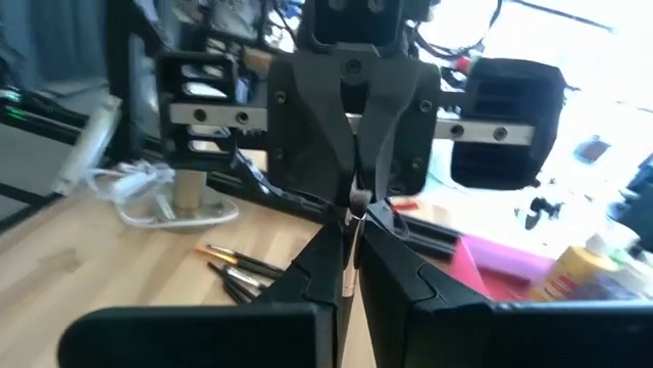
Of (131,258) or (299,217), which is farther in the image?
(299,217)

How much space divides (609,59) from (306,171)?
467.6cm

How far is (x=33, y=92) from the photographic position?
1.876 ft

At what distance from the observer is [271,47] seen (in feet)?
5.27

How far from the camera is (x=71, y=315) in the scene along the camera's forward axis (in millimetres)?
305

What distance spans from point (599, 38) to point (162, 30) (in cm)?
450.5

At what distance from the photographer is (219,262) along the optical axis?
16.05 inches

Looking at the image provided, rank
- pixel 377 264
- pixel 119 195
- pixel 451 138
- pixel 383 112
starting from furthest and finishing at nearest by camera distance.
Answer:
pixel 119 195 → pixel 451 138 → pixel 383 112 → pixel 377 264

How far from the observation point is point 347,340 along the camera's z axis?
359 mm

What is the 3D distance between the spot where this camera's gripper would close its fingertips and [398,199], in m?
0.52

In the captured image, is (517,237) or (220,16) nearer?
(517,237)

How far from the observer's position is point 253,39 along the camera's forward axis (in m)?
1.57

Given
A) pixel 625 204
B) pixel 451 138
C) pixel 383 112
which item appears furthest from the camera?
pixel 625 204

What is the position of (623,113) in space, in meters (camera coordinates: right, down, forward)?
(3.258, -0.724, 3.569)

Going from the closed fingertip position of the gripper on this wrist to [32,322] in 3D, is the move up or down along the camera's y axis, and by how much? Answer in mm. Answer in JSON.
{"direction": "down", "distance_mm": 107}

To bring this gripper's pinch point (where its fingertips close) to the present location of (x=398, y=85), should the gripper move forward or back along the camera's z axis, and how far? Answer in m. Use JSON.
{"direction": "forward", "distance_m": 0.020}

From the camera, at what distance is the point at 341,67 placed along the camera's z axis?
0.478ft

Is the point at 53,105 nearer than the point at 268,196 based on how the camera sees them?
No

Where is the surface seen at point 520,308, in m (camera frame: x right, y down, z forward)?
(0.021, 0.014, 0.036)

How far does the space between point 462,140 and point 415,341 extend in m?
0.12

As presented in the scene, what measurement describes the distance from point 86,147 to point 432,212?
57.7 cm

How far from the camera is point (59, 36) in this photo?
2485 mm

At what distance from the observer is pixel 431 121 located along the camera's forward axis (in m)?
0.14

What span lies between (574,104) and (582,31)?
0.77 metres

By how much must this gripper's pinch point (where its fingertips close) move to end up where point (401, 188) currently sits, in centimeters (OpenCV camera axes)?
(2.4, -1.5, 4.0)

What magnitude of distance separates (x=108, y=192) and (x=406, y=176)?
42.9cm

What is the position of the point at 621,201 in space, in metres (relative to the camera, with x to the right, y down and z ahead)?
(2.745, 0.196, 3.027)
